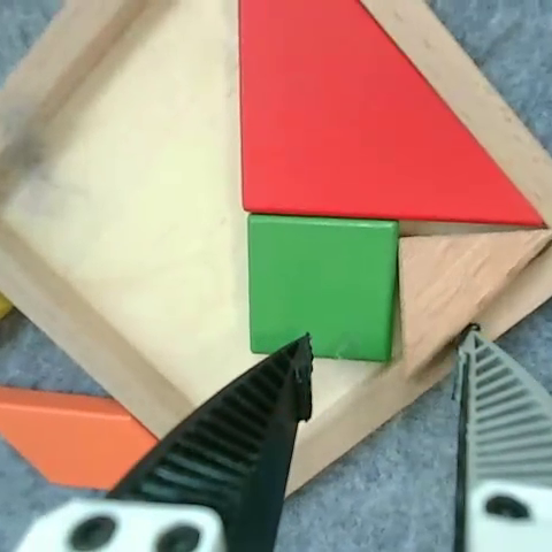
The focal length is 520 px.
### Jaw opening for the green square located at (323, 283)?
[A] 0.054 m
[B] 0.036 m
B

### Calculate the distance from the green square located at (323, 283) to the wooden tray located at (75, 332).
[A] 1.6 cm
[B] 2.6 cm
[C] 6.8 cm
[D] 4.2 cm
C

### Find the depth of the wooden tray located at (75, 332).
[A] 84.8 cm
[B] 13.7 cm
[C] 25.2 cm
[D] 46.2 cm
B

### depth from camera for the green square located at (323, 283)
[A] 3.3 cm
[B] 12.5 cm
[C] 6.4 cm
B

